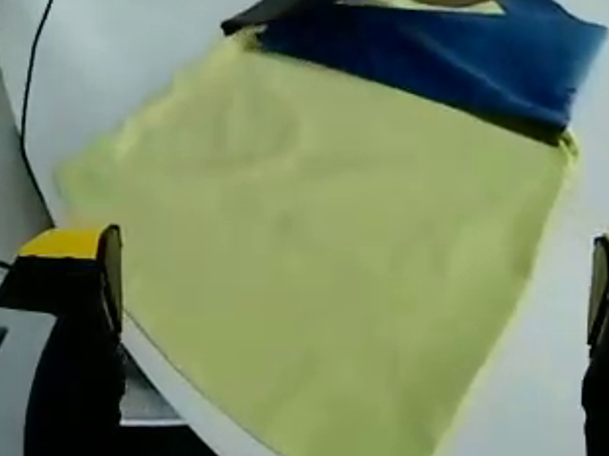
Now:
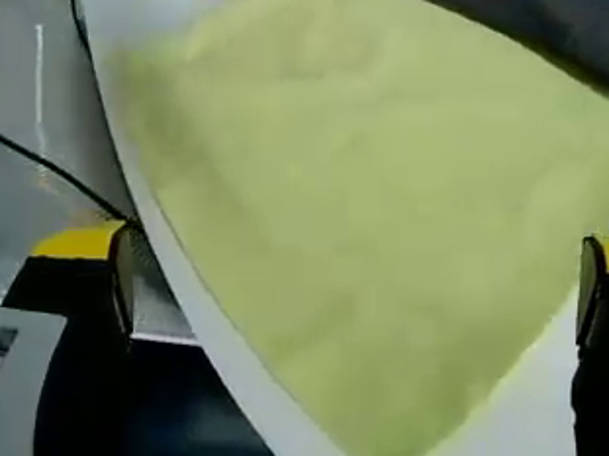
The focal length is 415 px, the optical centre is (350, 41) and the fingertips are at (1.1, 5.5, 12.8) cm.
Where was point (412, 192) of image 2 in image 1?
[347, 257]
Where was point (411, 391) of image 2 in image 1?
[382, 430]
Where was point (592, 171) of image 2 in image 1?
[510, 209]
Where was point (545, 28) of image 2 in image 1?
[450, 81]
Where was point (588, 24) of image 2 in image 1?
[490, 70]
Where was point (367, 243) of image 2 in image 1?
[314, 310]
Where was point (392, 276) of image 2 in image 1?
[342, 336]
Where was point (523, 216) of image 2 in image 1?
[453, 261]
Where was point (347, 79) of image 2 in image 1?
[273, 159]
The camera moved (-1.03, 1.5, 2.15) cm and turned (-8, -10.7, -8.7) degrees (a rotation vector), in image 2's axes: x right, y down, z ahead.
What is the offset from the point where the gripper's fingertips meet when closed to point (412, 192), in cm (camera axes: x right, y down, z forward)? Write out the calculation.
Match in image 1: (347, 257)
Lens distortion: too large to triangulate
Estimated depth ≈ 20.1 cm
Right of the camera ≈ 3.1 cm
Down from the camera ≈ 7.7 cm
Offset = (right, down, depth) - fingertips = (3.1, 7.7, 20.1) - (1.1, 5.5, 12.8) = (2.0, 2.2, 7.3) cm
If I closed now, would that point be between the fingertips? no
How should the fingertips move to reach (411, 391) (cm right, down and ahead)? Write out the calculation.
Match in image 1: (382, 430)
Lens distortion: too large to triangulate
Estimated depth ≈ 12.2 cm
Right of the camera ≈ 2.5 cm
Down from the camera ≈ 14.2 cm
Offset = (right, down, depth) - fingertips = (2.5, 14.2, 12.2) - (1.1, 5.5, 12.8) = (1.4, 8.7, -0.6) cm
If I closed now, would that point be between the fingertips? no
